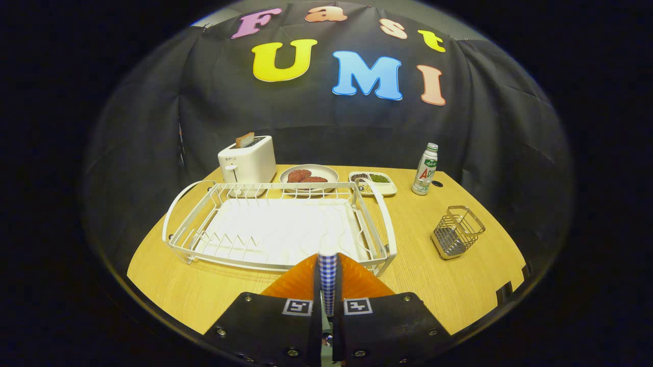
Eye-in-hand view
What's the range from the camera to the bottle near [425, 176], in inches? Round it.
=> About 19 in from the camera.
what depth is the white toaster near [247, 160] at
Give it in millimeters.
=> 398 mm from the camera.
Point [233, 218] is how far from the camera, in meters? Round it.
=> Approximately 0.38 m.
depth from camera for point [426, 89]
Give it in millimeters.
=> 637 mm from the camera.
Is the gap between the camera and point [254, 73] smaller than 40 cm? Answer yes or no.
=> no
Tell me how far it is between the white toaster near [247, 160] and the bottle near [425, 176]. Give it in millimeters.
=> Estimated: 534 mm.
